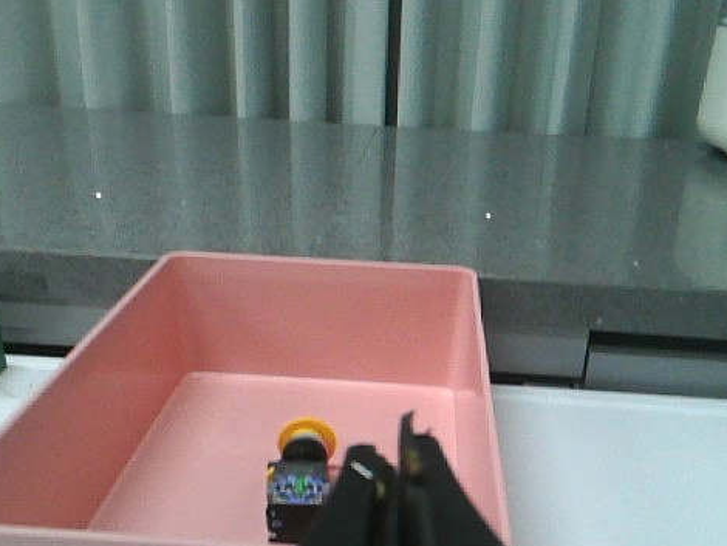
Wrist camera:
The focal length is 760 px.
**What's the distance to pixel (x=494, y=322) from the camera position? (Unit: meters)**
0.603 meters

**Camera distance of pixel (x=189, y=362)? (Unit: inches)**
24.0 inches

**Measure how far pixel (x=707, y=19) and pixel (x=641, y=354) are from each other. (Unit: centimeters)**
71.3 centimeters

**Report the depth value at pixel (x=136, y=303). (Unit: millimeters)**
518 millimeters

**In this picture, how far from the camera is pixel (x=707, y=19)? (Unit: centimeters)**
110.3 centimeters

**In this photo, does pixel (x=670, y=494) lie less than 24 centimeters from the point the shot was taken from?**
No

